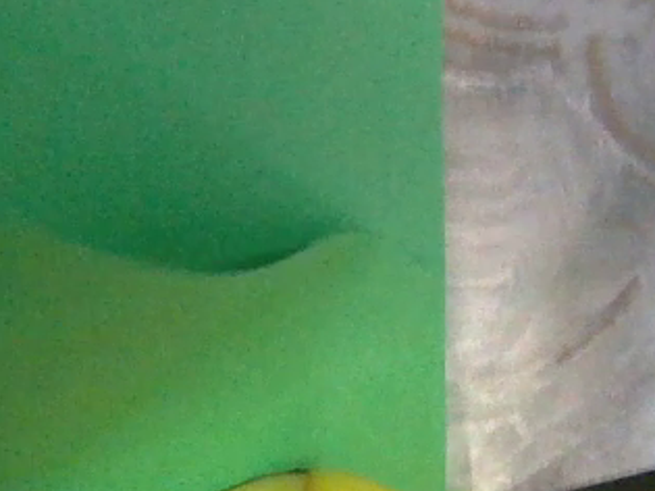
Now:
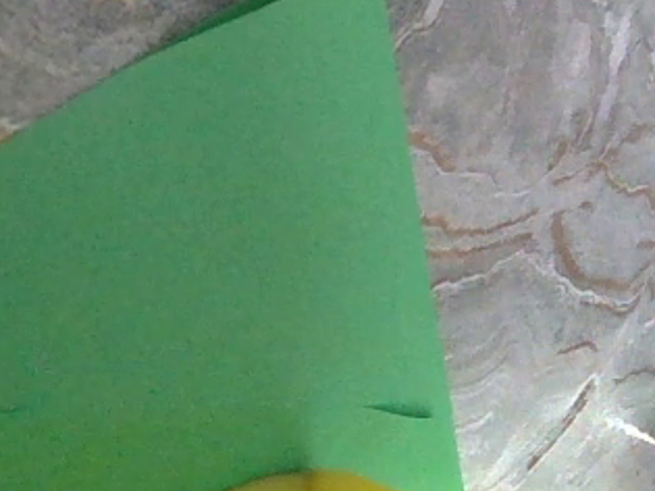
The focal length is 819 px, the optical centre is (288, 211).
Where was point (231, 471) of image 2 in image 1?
moved
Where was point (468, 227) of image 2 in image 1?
[478, 9]
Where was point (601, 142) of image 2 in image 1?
out of view
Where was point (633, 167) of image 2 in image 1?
out of view
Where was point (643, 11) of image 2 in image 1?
out of view
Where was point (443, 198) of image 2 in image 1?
out of view
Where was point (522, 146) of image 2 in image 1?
out of view
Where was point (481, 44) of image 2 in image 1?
out of view
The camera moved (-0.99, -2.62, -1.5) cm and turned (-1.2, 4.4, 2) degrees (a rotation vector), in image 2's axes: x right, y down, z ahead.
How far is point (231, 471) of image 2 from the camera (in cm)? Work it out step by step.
Same point in image 1: it moved, so can't triangulate
Estimated depth ≈ 8.0 cm
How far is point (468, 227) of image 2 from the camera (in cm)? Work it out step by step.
Same point in image 1: (478, 9)
Lens distortion: small
With the camera's turn undone = (478, 9) rotated by (1.2, -4.4, -2) degrees = (406, -12)
Shift in y = -12 - 227 = -239 px
Pixels from centre = -12 - 211 = -223 px
Depth = (focal length · move down - pixels from centre · move ahead) / shift = (819 · (-2.62) - (-223) · (-1.5)) / (-239) = (-2145.78 - 334.5) / (-239) = -2480.28 / (-239) = 10.4 cm
